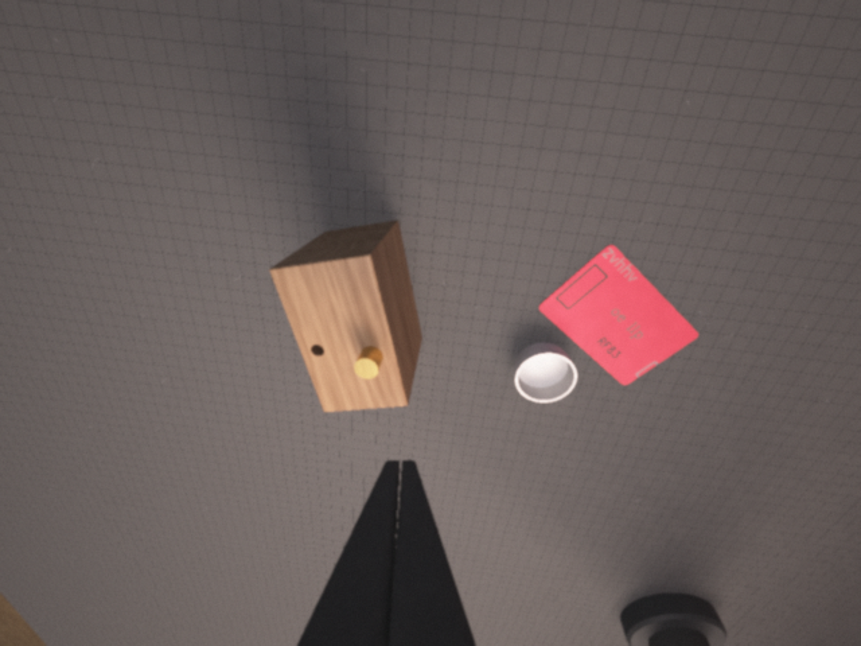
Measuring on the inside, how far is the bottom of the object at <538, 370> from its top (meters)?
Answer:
0.013 m
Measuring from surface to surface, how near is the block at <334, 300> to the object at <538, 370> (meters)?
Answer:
0.063 m
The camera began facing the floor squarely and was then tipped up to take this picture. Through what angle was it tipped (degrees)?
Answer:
28°
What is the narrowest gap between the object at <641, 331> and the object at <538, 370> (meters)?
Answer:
0.009 m
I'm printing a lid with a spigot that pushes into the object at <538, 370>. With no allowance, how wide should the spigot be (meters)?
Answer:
0.035 m
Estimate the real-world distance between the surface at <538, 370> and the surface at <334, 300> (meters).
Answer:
0.148 m
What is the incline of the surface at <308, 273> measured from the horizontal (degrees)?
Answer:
0°
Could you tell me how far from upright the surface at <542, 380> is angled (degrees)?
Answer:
88°
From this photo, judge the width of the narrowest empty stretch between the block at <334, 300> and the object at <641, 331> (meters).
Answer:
0.076 m
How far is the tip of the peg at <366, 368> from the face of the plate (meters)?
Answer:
0.011 m
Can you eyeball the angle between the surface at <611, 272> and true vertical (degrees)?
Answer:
90°
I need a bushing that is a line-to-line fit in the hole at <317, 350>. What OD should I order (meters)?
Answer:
0.006 m
